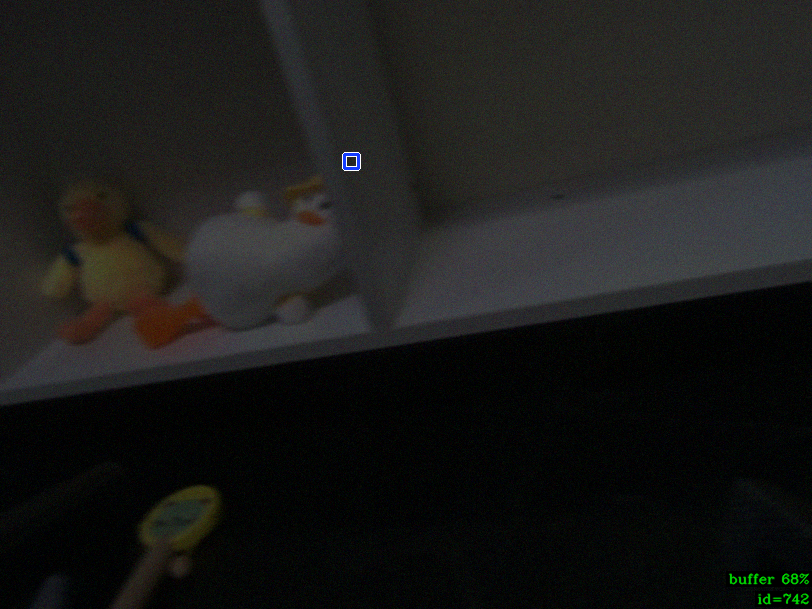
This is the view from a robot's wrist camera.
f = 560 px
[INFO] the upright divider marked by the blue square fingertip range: 234 mm.
